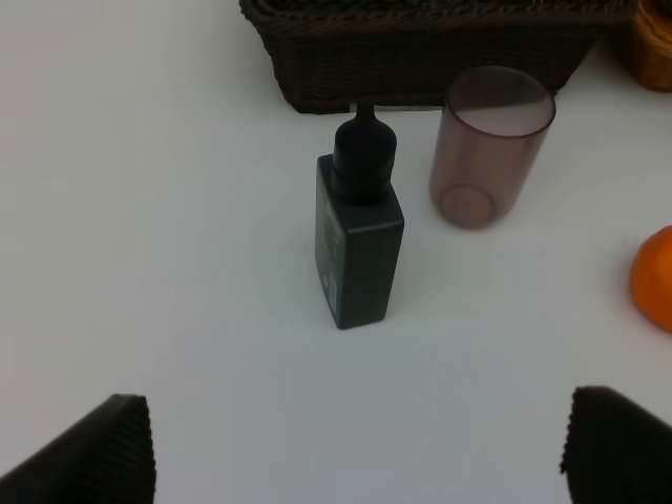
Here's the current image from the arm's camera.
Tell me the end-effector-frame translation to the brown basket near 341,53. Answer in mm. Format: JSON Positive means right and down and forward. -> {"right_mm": -1, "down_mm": -29, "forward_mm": 384}
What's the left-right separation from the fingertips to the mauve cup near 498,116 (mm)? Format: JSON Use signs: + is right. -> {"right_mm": 100}
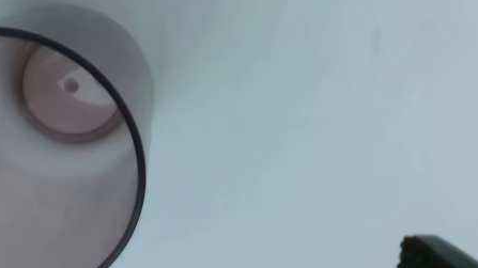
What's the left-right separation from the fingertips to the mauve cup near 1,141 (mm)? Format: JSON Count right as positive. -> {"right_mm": -59}
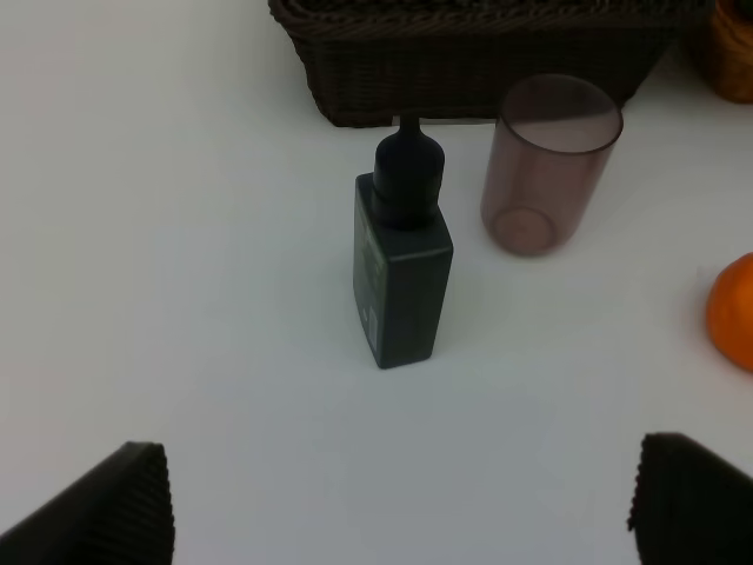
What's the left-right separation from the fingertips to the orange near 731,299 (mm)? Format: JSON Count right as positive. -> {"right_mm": 193}
